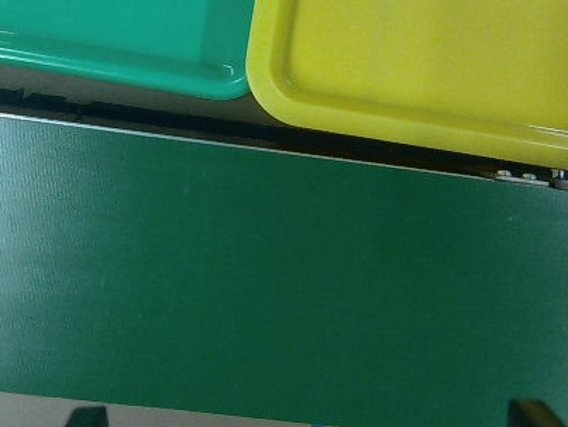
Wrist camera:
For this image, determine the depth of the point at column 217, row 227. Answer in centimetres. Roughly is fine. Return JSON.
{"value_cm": 35}
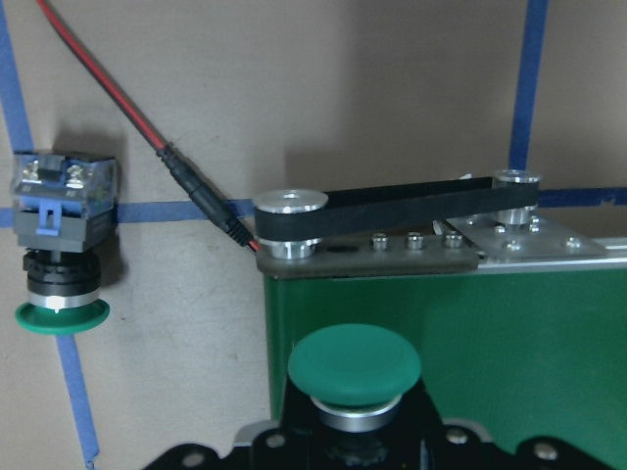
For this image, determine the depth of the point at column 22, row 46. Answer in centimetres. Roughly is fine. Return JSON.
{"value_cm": 20}
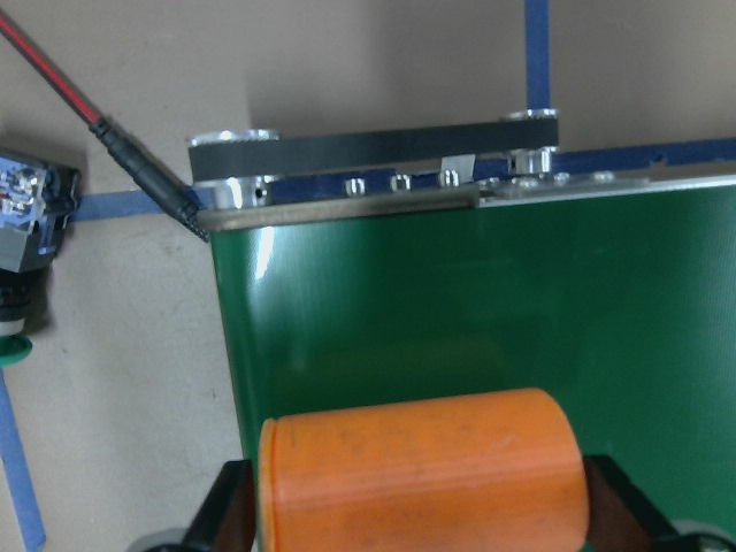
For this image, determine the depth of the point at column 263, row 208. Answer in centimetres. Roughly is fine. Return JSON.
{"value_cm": 15}
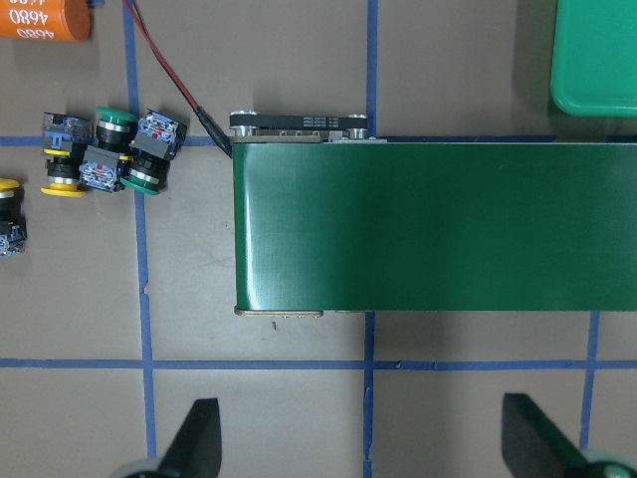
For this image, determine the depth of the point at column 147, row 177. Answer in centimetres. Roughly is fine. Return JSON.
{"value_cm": 45}
